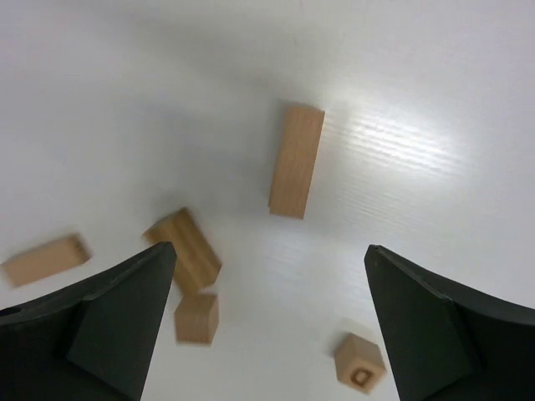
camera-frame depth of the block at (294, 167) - 21.2 centimetres.
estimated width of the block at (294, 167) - 2.3 centimetres.
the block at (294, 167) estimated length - 7.1 centimetres.
